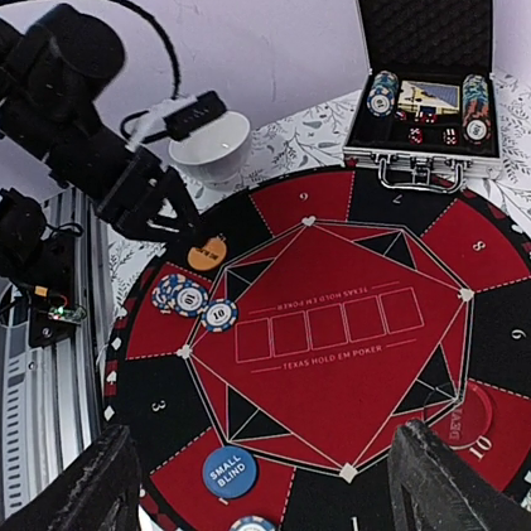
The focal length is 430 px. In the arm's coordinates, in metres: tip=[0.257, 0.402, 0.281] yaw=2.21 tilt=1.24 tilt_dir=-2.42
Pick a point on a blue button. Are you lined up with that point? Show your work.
Blue button: pixel (228, 468)
Going straight down, the gripper lands at: (347, 526)
Error right in the picture ~ -0.096 m
Error up in the picture ~ 0.059 m
Picture right, in the arm's axes = (cos(yaw), sin(yaw)) = (cos(2.21), sin(2.21)) = (-0.597, 0.803)
Picture up, in the arm's axes = (-sin(yaw), cos(yaw)) = (-0.803, -0.597)
Move = error right * picture right + error up * picture up = -0.096 * (-0.597, 0.803) + 0.059 * (-0.803, -0.597) = (0.010, -0.112) m
Target = tip + move = (0.257, 0.402) + (0.010, -0.112) = (0.267, 0.290) m
Length of the move = sqrt(0.010**2 + (-0.112)**2) = 0.112 m
Lined up (within 0.02 m)? 0.112 >= 0.02, so no
